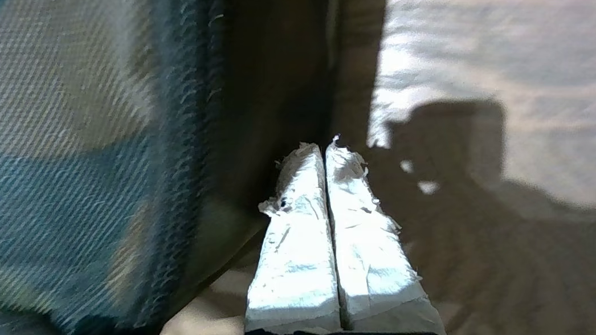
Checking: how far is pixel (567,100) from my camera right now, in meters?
Its depth is about 0.21 m.
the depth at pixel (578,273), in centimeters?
Approximately 21 cm.
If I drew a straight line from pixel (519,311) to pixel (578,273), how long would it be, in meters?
My estimate is 0.04 m.
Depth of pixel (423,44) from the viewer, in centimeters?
I'd estimate 22 cm.
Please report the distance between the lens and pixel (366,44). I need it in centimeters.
22 cm, roughly.
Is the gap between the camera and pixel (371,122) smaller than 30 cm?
yes
